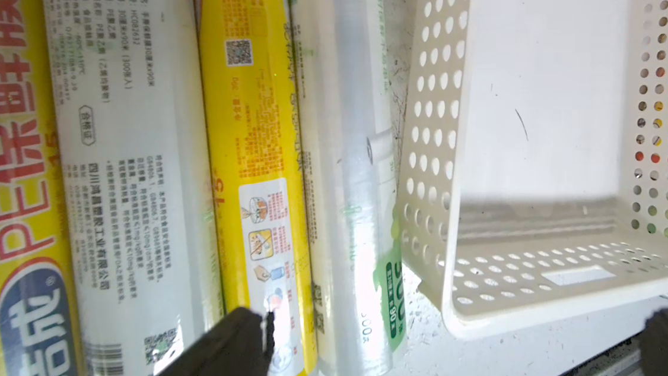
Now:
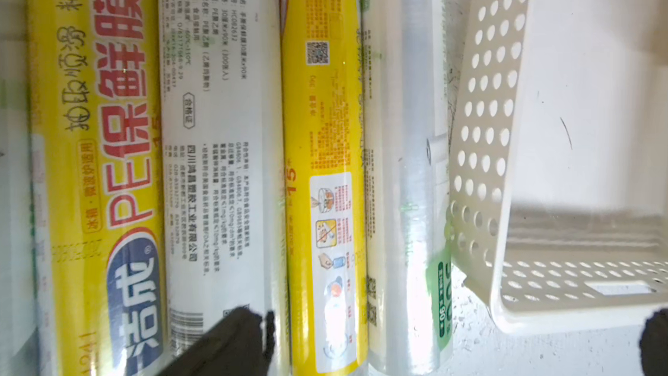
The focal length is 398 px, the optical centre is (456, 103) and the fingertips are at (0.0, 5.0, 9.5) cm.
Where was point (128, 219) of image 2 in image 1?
[22, 250]
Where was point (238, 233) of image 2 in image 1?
[156, 255]
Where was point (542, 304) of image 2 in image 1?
[497, 303]
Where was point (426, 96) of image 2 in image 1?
[364, 92]
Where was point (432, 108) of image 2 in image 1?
[372, 104]
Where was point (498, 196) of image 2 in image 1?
[447, 200]
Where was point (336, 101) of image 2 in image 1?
[264, 104]
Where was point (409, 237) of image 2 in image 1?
[353, 240]
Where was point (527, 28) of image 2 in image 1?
[469, 27]
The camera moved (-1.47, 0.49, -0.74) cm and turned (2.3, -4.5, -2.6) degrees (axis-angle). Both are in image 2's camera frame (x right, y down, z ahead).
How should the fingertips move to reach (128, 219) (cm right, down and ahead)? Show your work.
In image 1: (22, 250)
Lens distortion: small
Corrected for the turn = (22, 250) rotated by (-2.3, 4.5, 2.6) degrees = (74, 238)
Parallax in x = 74 - 128 = -54 px
Pixels from centre = 74 - 456 = -382 px
Depth = (focal length × move right - pixels from centre × move ahead) / parallax = (398 × (-1.47) - (-382) × (-0.74)) / (-54) = (-585.06 - 282.68) / (-54) = -867.74 / (-54) = 16.1 cm
Right of the camera ≈ -13.3 cm
Down from the camera ≈ 4.4 cm
Offset = (right, down, depth) - fingertips = (-13.3, 4.4, 16.1) - (0.0, 5.0, 9.5) = (-13.3, -0.6, 6.6) cm
Between the fingers? no
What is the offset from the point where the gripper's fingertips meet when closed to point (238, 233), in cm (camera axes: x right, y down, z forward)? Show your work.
In image 1: (156, 255)
Lens distortion: small
Corrected for the turn = (156, 255) rotated by (-2.3, 4.5, 2.6) degrees = (192, 252)
Parallax in x = 192 - 238 = -46 px
Pixels from centre = 192 - 456 = -264 px
Depth = (focal length × move right - pixels from centre × move ahead) / parallax = (398 × (-1.47) - (-264) × (-0.74)) / (-46) = (-585.06 - 195.36) / (-46) = -780.42 / (-46) = 17.0 cm
Right of the camera ≈ -9.3 cm
Down from the camera ≈ 5.2 cm
Offset = (right, down, depth) - fingertips = (-9.3, 5.2, 17.0) - (0.0, 5.0, 9.5) = (-9.3, 0.2, 7.5) cm
Between the fingers? no
